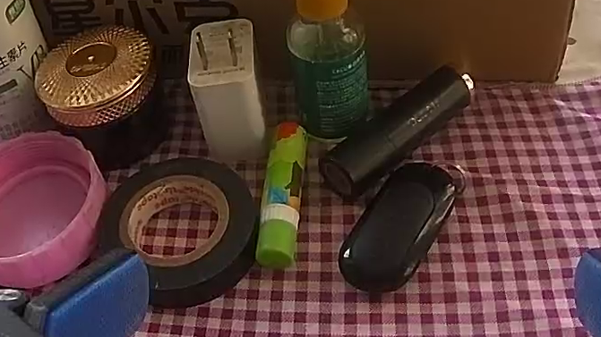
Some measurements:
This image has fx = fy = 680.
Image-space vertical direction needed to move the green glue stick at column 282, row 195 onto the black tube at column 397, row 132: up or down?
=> Up
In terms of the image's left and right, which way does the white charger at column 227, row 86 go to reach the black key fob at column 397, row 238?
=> Right
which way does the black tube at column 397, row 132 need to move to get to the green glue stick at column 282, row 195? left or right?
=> Left
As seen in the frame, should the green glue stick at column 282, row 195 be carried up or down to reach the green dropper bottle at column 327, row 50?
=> Up
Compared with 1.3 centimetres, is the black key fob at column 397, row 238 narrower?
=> No
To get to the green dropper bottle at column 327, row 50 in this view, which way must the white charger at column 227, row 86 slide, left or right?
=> Right
